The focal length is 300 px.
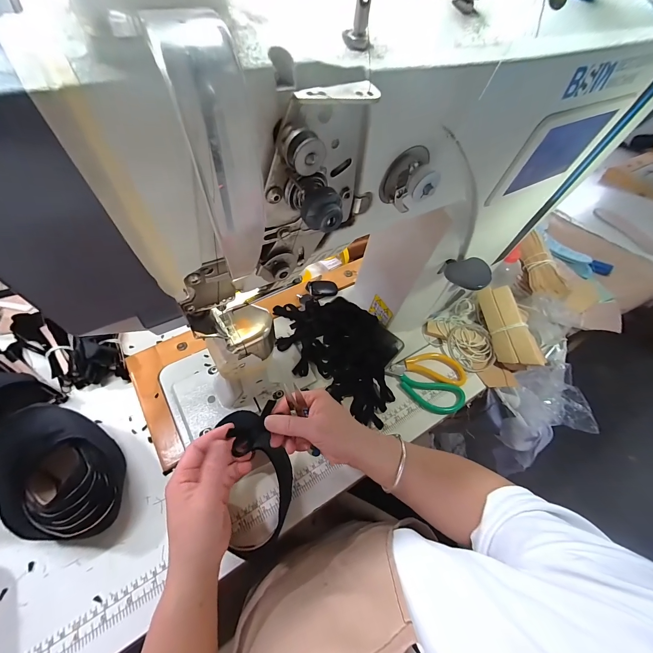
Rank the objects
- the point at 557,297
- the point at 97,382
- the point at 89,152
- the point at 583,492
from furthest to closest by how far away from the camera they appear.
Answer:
1. the point at 583,492
2. the point at 557,297
3. the point at 97,382
4. the point at 89,152

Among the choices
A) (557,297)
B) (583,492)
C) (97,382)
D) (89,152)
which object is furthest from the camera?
(583,492)

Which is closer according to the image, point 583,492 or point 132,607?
point 132,607

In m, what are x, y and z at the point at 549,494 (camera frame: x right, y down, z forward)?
(0.927, 0.697, 1.230)

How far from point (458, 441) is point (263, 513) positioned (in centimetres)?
82.3

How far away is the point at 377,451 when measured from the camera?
32.4 centimetres

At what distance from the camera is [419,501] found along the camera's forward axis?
1.130 ft

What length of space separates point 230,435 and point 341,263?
1.407ft

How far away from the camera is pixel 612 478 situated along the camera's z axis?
1203 millimetres

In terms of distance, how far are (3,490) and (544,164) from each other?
665 mm

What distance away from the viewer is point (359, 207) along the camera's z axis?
205mm

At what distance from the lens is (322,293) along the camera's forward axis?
56.4cm

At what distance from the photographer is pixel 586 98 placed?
0.746 feet

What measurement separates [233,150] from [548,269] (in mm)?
583

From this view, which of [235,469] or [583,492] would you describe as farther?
[583,492]

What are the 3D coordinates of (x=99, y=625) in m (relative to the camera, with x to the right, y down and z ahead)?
(-0.237, 0.312, 0.309)

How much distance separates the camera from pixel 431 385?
494mm

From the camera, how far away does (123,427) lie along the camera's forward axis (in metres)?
0.431

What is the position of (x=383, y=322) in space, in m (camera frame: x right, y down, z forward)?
(0.102, -0.007, 0.528)

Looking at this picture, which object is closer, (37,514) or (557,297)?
(37,514)

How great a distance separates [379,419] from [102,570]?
38.0cm

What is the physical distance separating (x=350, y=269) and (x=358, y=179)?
424 mm

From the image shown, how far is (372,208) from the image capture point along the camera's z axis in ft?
0.690
